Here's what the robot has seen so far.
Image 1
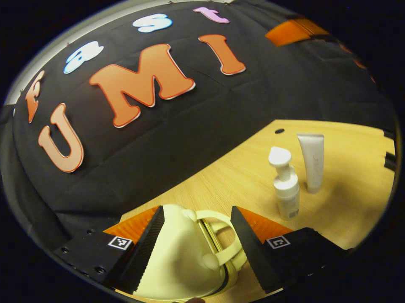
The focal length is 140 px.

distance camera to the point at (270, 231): 78 millimeters
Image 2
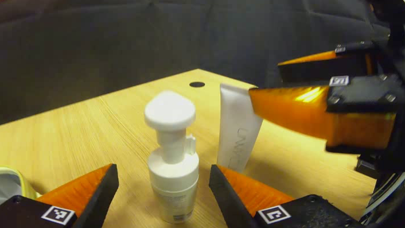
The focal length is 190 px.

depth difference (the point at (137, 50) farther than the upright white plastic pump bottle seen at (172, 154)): 411 millimeters
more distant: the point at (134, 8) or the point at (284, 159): The point at (134, 8)
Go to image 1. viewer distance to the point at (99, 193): 483 millimeters
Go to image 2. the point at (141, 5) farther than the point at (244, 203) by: 364 millimeters
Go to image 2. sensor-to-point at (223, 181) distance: 130 millimeters
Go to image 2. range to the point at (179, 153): 135 millimeters
